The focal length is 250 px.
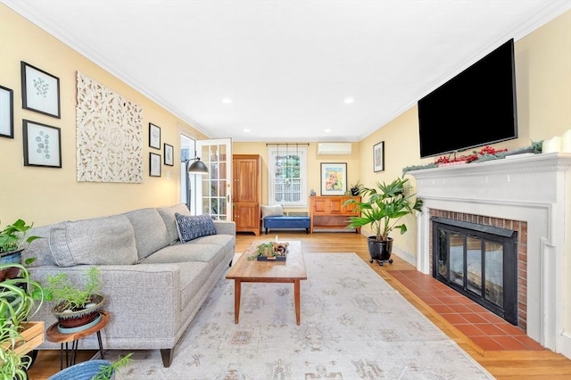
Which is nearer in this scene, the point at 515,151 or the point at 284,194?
the point at 515,151

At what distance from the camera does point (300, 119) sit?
4.55m

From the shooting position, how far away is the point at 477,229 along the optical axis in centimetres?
240

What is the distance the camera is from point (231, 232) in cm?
365

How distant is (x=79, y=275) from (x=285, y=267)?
1.47 metres

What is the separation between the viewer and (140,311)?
1.55m

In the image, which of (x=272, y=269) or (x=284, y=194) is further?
(x=284, y=194)

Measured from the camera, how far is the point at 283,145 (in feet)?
21.3

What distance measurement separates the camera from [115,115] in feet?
8.75

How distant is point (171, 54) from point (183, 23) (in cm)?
53

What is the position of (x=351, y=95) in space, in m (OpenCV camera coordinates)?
(0.88, -1.26, 3.38)

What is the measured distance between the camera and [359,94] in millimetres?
3322

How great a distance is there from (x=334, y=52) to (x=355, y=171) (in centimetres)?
448

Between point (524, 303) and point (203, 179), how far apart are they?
187 inches

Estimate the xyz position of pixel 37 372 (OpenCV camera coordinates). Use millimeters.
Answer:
(-1519, 1120, 1545)

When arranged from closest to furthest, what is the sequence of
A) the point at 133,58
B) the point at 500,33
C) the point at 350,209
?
the point at 500,33 < the point at 133,58 < the point at 350,209

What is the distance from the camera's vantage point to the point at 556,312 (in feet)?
5.54

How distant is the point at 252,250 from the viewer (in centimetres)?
286

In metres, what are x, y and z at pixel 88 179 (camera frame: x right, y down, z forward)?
(-1.82, -0.09, 2.33)

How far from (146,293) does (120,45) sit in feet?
6.92

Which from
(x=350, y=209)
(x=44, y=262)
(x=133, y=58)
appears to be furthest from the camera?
(x=350, y=209)

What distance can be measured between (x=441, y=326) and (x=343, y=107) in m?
3.02

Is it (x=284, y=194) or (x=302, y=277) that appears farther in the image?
(x=284, y=194)
